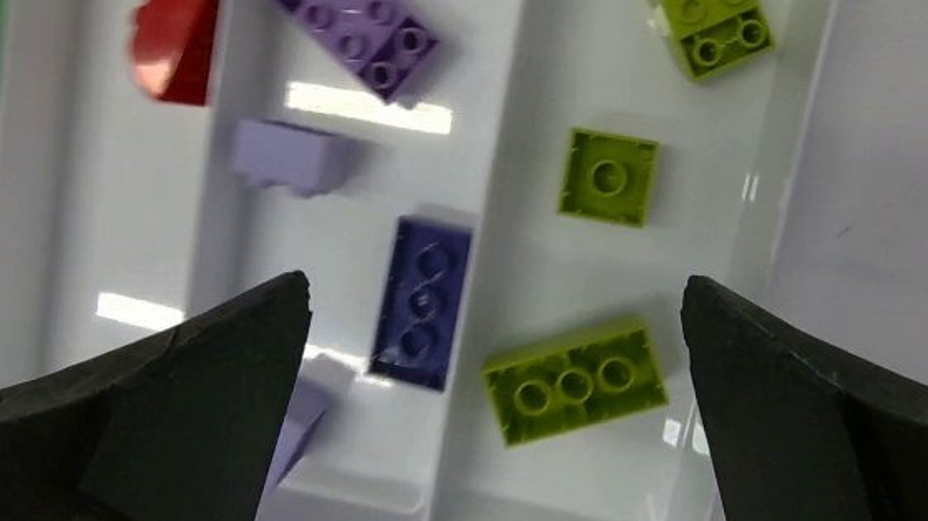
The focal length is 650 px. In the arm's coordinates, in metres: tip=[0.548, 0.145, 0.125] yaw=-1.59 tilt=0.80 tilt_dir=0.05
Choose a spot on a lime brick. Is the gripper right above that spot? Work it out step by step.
Lime brick: at (578, 379)
Going straight down, the gripper lands at: (524, 235)
Offset right in the image ≈ 0.022 m
Offset up in the image ≈ -0.052 m
Image right, in the arm's axes = (cos(yaw), sin(yaw)) = (cos(-1.59), sin(-1.59)) = (-0.019, -1.000)
Image up, in the arm's axes = (-sin(yaw), cos(yaw)) = (1.000, -0.019)
Move = offset right · image right + offset up · image up = 0.022 · (-0.019, -1.000) + (-0.052) · (1.000, -0.019) = (-0.052, -0.021) m
Target = tip + move = (0.548, 0.145) + (-0.052, -0.021) = (0.496, 0.124) m
Length of the move = √((-0.052)² + (-0.021)²) = 0.056 m
Lined up (within 0.02 m)? 0.056 ≥ 0.02, so no
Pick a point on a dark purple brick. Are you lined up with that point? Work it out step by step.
Dark purple brick: at (422, 301)
Going straight down, the gripper lands at: (524, 235)
Offset right in the image ≈ -0.039 m
Offset up in the image ≈ -0.025 m
Image right, in the arm's axes = (cos(yaw), sin(yaw)) = (cos(-1.59), sin(-1.59)) = (-0.019, -1.000)
Image up, in the arm's axes = (-sin(yaw), cos(yaw)) = (1.000, -0.019)
Move = offset right · image right + offset up · image up = -0.039 · (-0.019, -1.000) + (-0.025) · (1.000, -0.019) = (-0.024, 0.039) m
Target = tip + move = (0.548, 0.145) + (-0.024, 0.039) = (0.524, 0.184) m
Length of the move = √((-0.024)² + 0.039²) = 0.046 m
Lined up (within 0.02 m)? 0.046 ≥ 0.02, so no
